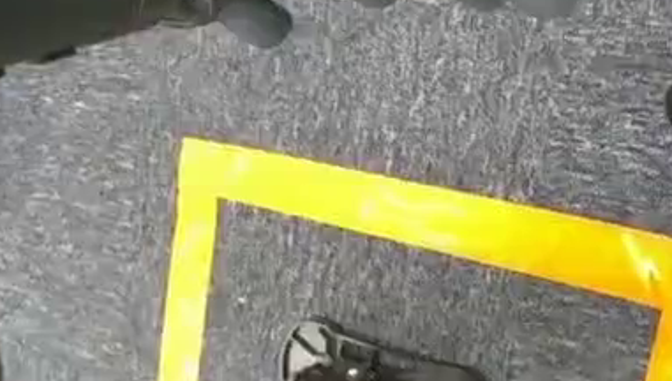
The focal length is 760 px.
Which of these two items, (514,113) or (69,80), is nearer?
(514,113)

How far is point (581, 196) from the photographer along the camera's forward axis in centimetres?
64.6

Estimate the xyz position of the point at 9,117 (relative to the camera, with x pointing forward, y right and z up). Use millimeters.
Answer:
(1064, -434, 95)

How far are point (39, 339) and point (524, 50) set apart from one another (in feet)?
2.556

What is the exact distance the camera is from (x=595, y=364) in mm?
646

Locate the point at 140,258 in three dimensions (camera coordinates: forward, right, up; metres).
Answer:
(0.951, -0.238, -0.085)

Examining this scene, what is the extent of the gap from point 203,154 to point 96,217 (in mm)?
202

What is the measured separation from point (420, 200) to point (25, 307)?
642mm

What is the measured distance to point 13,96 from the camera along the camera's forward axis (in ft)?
3.470

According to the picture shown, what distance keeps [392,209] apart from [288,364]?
8.26 inches

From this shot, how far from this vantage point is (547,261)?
0.665m

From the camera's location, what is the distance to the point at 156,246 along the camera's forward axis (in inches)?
36.77

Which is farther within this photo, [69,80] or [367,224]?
[69,80]

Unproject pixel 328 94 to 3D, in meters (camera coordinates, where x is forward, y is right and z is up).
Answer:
(0.782, -0.005, 0.096)

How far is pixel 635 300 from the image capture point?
2.047 feet

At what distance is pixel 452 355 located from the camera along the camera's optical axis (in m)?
0.722

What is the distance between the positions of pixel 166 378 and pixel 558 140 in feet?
1.863

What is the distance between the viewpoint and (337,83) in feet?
2.544

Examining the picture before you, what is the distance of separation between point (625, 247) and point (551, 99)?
14.3 centimetres

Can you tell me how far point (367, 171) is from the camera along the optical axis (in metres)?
0.762
